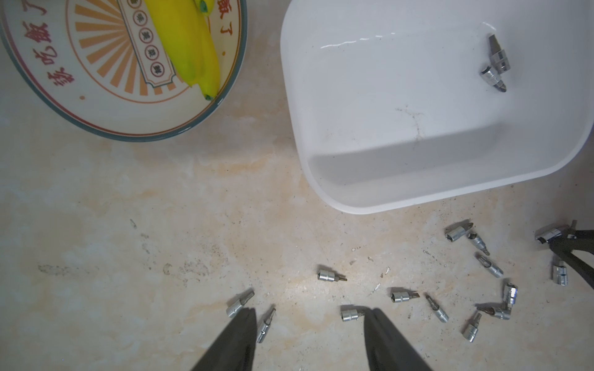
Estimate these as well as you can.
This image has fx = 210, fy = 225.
Which is closer to the manipulator's fingertips, the printed plate @ (96, 80) or the yellow banana @ (189, 47)? Answer: The yellow banana
